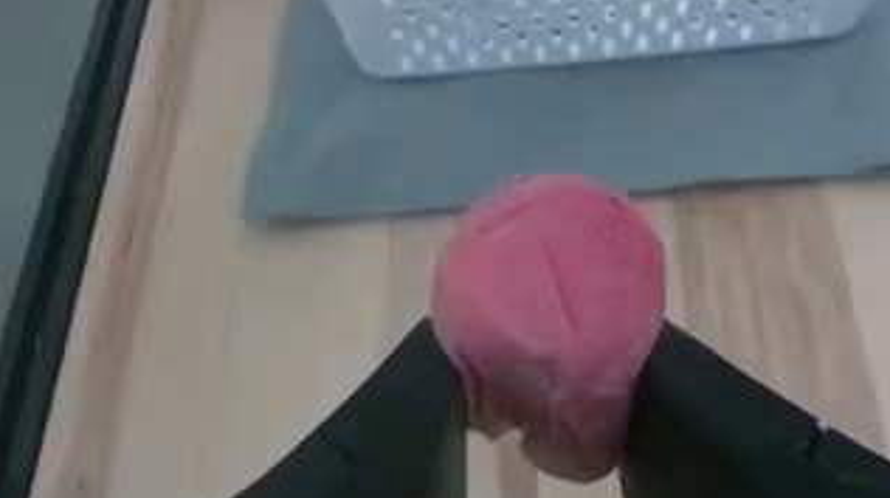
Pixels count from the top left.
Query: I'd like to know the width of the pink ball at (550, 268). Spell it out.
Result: twenty-three millimetres
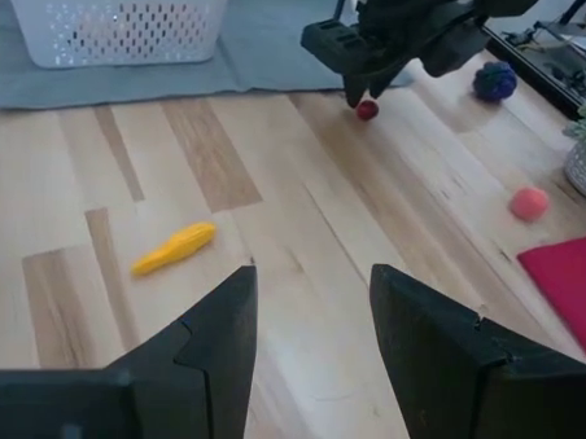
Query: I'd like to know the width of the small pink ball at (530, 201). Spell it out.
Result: thirty-three millimetres
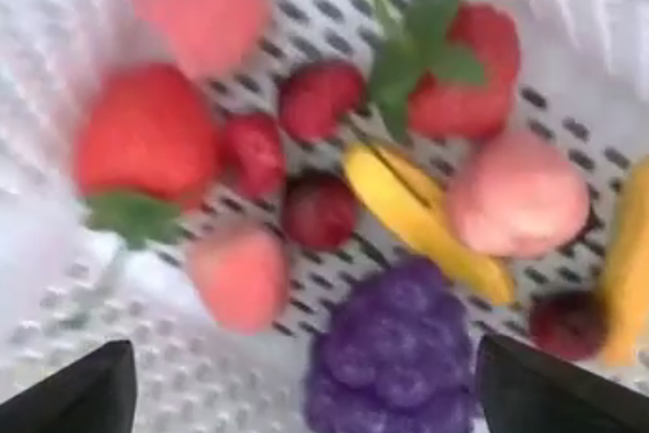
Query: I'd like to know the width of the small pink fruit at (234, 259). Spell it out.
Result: twenty-nine millimetres
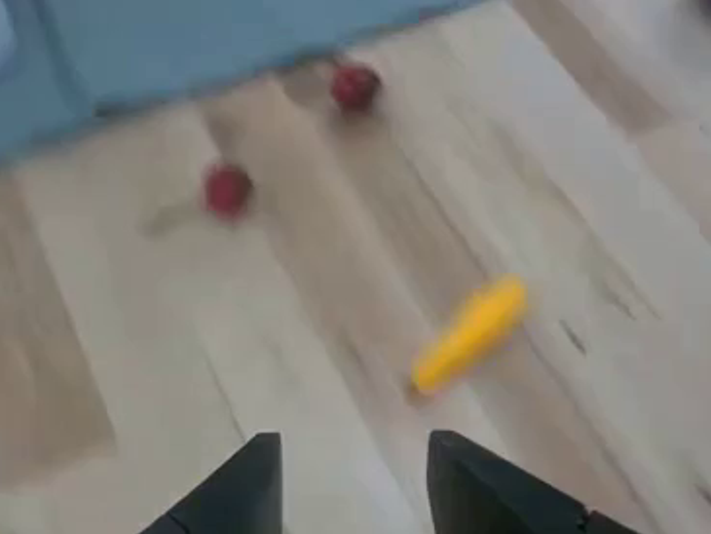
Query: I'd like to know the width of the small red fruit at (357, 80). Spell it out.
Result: twenty-three millimetres
